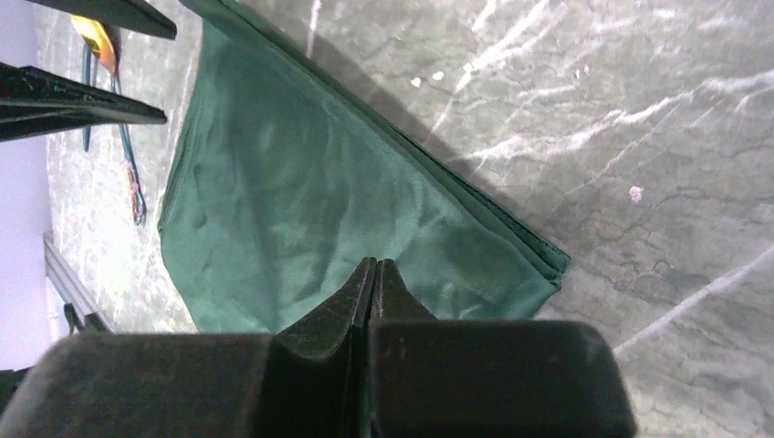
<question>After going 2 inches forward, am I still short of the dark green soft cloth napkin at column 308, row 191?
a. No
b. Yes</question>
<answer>b. Yes</answer>
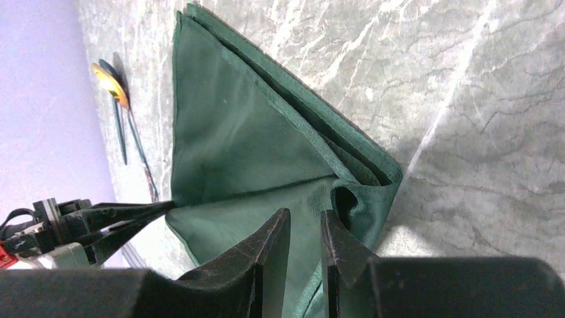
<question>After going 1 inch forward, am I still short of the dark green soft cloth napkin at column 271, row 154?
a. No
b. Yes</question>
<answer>b. Yes</answer>
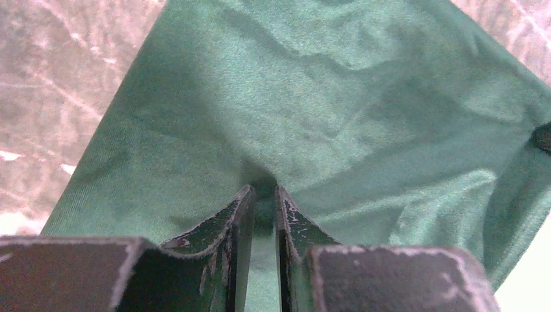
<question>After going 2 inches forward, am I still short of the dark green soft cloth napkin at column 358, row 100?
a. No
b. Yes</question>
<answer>a. No</answer>
